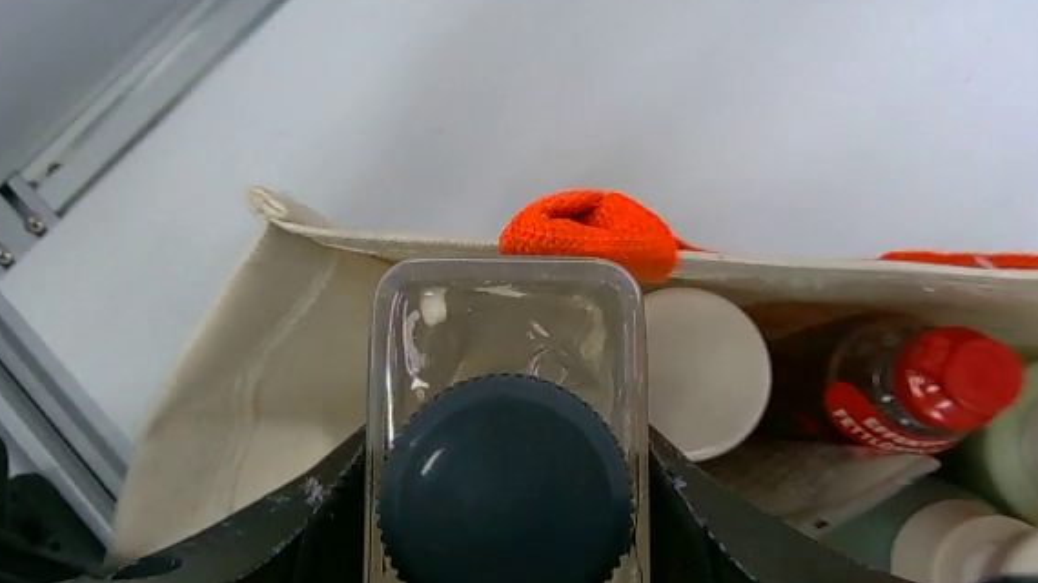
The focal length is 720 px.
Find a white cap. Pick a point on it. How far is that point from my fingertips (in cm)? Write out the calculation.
Where the fingertips would meet: at (508, 427), depth: about 14.9 cm
White cap: at (705, 350), depth: about 19.6 cm
Ahead = object depth - fingertip depth = 19.6 - 14.9 = 4.7 cm
Right of the fingertips: about 5.3 cm
Down from the fingertips: about -1.5 cm
Total distance = sqrt(ahead^2 + right^2 + down^2) = sqrt(4.7^2 + 5.3^2 + (-1.5)^2) = 7.2 cm
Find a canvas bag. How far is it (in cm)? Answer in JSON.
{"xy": [264, 392], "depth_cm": 19.2}
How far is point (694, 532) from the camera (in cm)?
9.4
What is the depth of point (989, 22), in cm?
40.9
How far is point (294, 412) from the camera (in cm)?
19.7
